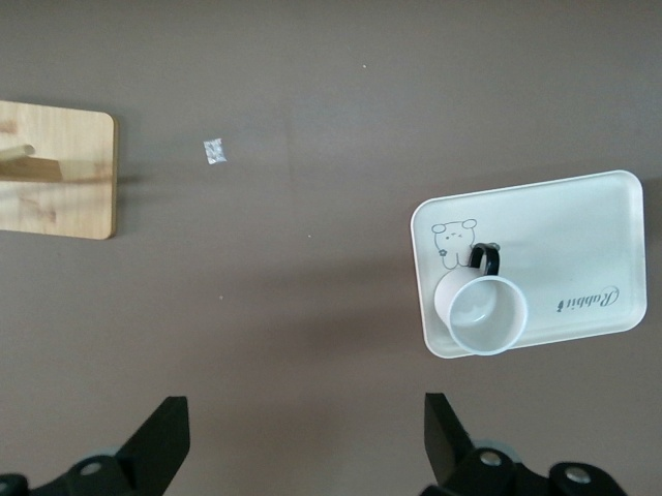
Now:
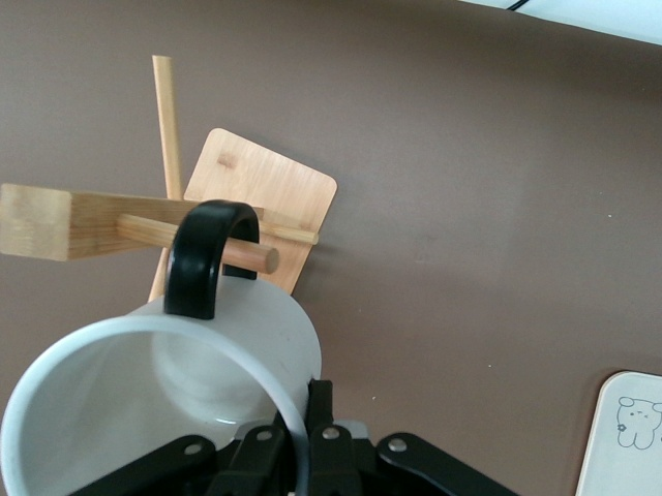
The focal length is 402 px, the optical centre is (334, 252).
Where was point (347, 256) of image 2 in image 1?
[149, 180]
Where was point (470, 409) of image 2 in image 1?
[307, 280]
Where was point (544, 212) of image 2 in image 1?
[306, 82]
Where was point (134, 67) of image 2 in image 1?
out of view
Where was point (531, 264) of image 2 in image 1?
[312, 133]
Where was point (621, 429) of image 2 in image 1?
[443, 254]
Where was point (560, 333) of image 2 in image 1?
[360, 186]
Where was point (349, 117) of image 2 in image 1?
[102, 53]
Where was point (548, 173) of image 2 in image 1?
[297, 45]
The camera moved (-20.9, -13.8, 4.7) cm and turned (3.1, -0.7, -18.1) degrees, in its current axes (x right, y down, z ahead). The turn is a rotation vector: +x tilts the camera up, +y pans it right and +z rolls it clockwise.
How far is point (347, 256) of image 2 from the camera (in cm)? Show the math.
Match in image 1: (149, 180)
Lens distortion: small
With the camera's turn undone = (149, 180) rotated by (-3.1, 0.7, 18.1) degrees = (185, 150)
Disparity in x = 185 - 347 = -162 px
Pixels from centre = 185 - 334 = -149 px
Depth = (focal length * move right - pixels from centre * move ahead) / disparity = (402 * (-20.9) - (-149) * 4.7) / (-162) = (-8401.8 - (-700.3)) / (-162) = -7701.5 / (-162) = 47.5 cm
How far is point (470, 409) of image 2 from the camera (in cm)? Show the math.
Match in image 1: (307, 280)
Lens distortion: small
With the camera's turn undone = (307, 280) rotated by (-3.1, 0.7, 18.1) degrees = (301, 292)
Disparity in x = 301 - 470 = -169 px
Pixels from centre = 301 - 334 = -33 px
Depth = (focal length * move right - pixels from centre * move ahead) / disparity = (402 * (-20.9) - (-33) * 4.7) / (-169) = (-8401.8 - (-155.1)) / (-169) = -8246.7 / (-169) = 48.8 cm
